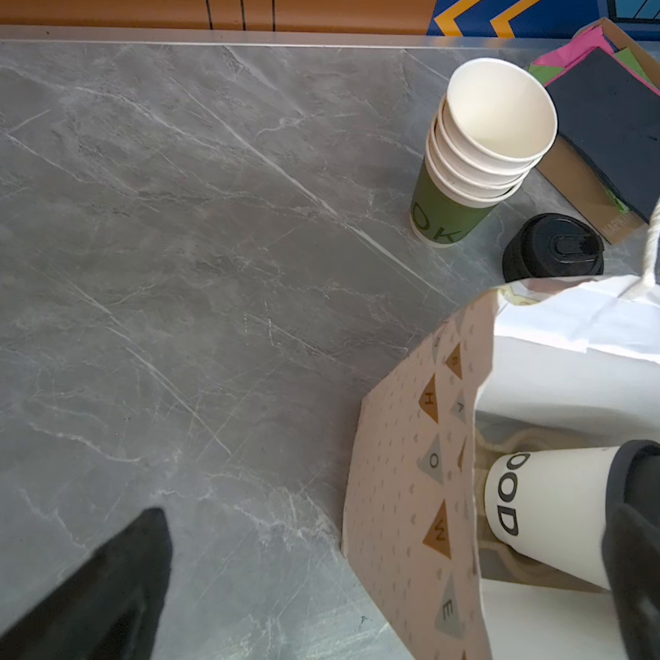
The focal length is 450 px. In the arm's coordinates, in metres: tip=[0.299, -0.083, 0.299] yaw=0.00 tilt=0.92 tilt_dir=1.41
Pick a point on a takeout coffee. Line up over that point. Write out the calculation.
Takeout coffee: at (561, 509)
Spot straight below the gripper: (310, 511)
Error right in the picture ≈ 0.147 m
Error up in the picture ≈ 0.000 m
Picture right, in the arm's axes = (cos(yaw), sin(yaw)) = (cos(0.00), sin(0.00)) = (1.000, 0.000)
Picture up, in the arm's axes = (-sin(yaw), cos(yaw)) = (0.000, 1.000)
Move = error right · picture right + error up · picture up = 0.147 · (1.000, 0.000) + 0.000 · (0.000, 1.000) = (0.147, 0.000) m
Target = tip + move = (0.299, -0.083) + (0.147, 0.000) = (0.446, -0.083) m
Length of the move = √(0.147² + 0.000²) = 0.147 m
Lined up to begin with (within 0.02 m)? 0.147 ≥ 0.02, so no
